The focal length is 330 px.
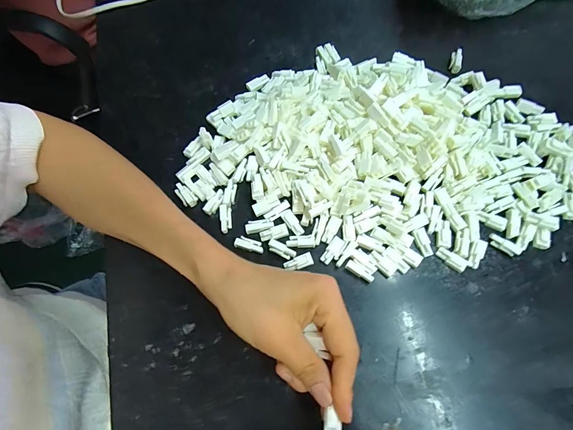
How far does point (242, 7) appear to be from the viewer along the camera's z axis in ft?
1.333

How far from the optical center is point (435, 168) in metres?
0.298

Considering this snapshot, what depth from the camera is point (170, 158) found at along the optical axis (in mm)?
326

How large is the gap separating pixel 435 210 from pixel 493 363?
0.129m

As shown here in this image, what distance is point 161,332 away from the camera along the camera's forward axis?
27.2cm

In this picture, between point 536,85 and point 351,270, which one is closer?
point 351,270

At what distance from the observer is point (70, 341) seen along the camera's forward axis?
0.929 feet

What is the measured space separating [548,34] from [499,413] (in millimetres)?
399

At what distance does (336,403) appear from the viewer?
0.684 ft

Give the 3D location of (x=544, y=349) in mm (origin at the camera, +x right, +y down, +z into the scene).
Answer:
(203, 106, 259)

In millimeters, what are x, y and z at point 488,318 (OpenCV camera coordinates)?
(164, 84, 268)

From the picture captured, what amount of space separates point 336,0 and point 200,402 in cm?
44.9

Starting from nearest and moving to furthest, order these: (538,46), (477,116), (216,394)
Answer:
1. (216,394)
2. (477,116)
3. (538,46)

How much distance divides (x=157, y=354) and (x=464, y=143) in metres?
0.328

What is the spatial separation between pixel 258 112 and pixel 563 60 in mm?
341

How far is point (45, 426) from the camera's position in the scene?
22.7 cm

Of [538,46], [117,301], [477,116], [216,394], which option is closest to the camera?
[216,394]

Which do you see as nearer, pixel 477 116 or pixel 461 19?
pixel 477 116

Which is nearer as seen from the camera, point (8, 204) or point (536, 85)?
point (8, 204)

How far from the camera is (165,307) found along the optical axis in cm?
27.9

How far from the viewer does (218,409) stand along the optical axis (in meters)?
0.251

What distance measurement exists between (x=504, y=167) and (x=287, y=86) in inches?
8.53

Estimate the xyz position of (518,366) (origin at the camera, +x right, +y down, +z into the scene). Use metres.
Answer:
(0.180, 0.118, 0.255)
